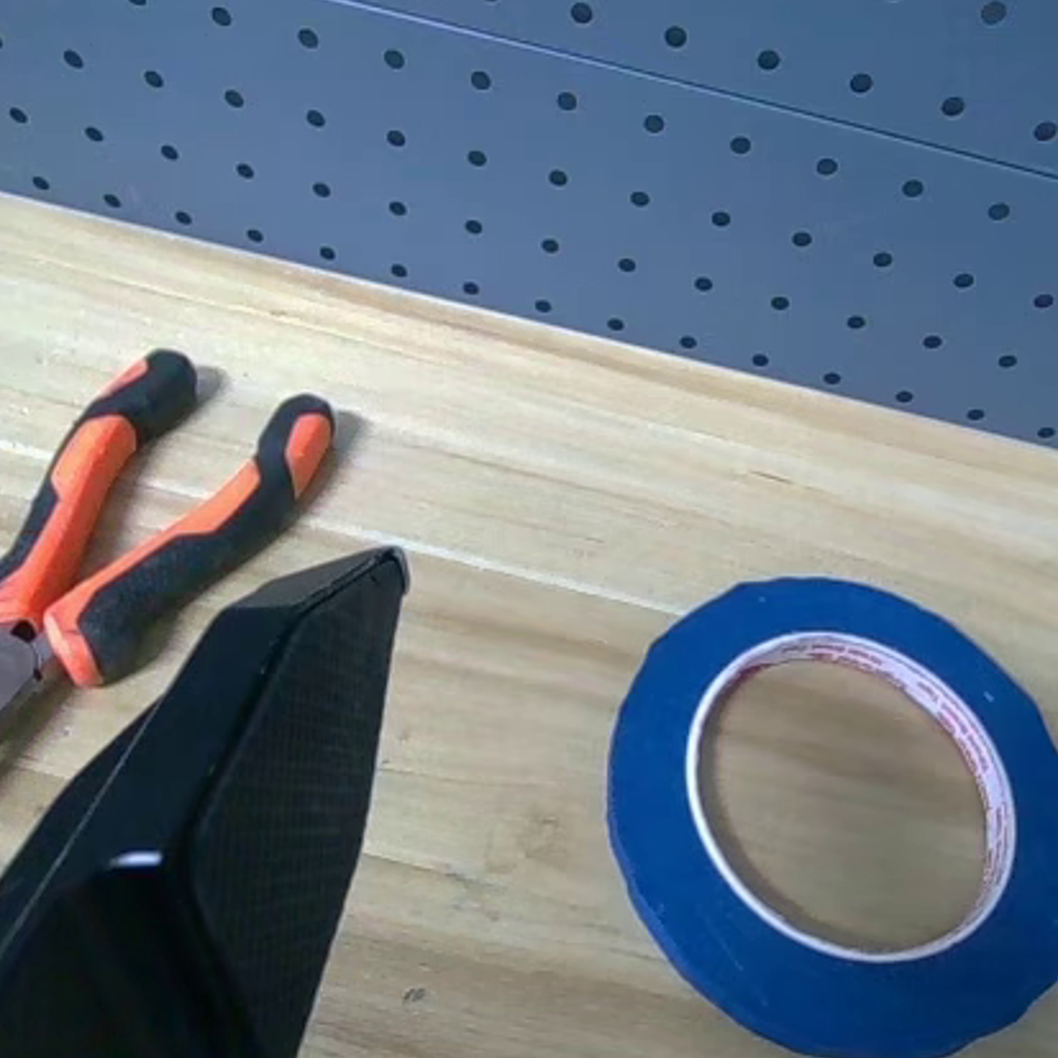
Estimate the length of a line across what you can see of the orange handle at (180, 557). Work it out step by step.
True size ≈ 8.8 cm
Edges: (63, 661), (331, 426)
Size in the image = √((331 - 63)² + (661 - 426)²) = 356 px
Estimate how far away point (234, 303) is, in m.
0.309
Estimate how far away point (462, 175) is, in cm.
28.7
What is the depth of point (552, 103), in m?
0.265
